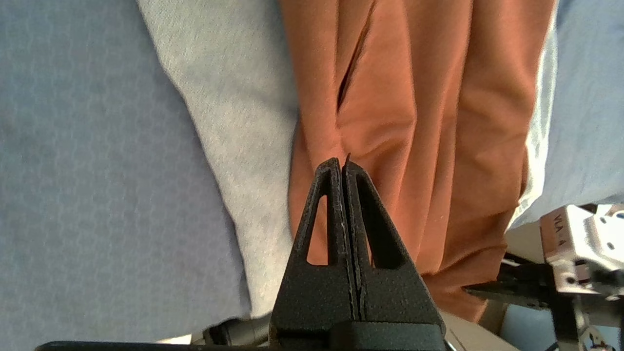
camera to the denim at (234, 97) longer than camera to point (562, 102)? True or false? False.
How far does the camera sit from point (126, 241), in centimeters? 16.9 cm.
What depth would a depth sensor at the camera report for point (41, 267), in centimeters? 15.4 cm.
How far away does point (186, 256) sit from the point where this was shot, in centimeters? 19.0 cm.
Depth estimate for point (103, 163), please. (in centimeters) 15.3 cm.
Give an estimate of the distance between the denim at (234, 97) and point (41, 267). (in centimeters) 12.7 cm.
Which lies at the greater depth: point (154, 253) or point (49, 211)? Point (154, 253).
